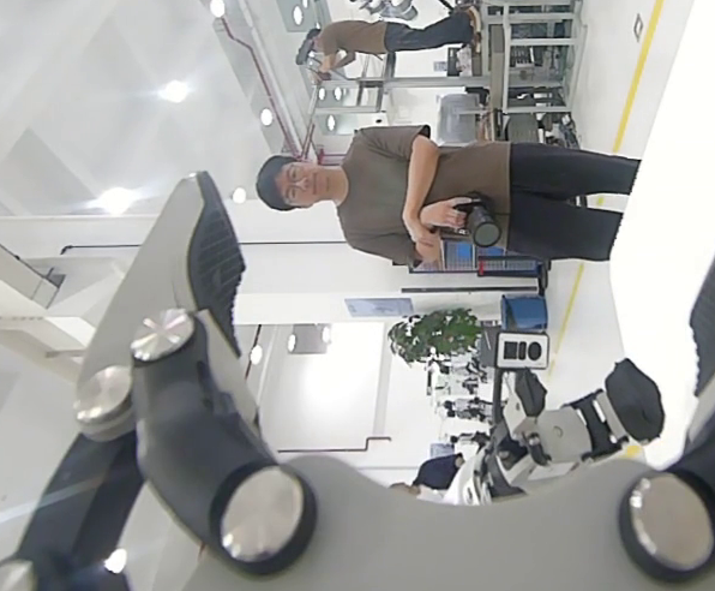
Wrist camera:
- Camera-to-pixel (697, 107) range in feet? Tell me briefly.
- The camera is 1.7ft from pixel (697, 107).
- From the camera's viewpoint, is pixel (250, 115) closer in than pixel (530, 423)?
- no
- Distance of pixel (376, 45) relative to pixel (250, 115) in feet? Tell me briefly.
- approx 9.0ft
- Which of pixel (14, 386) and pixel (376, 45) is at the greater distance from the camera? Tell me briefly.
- pixel (14, 386)
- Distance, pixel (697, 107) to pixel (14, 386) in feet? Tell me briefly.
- Around 18.7ft.
